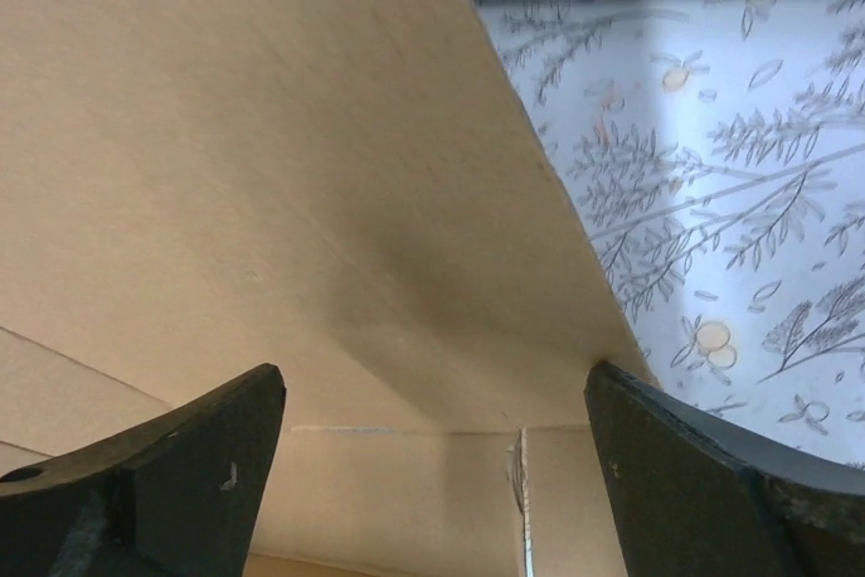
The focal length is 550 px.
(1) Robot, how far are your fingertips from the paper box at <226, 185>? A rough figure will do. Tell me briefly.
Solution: roughly 7 cm
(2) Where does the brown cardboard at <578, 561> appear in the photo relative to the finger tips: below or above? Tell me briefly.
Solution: In the photo, the brown cardboard at <578, 561> is below the finger tips.
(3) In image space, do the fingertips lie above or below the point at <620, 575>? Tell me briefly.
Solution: The fingertips appear above the point at <620, 575> in the shot.
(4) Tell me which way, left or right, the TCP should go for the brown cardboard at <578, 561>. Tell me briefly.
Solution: My answer: right.
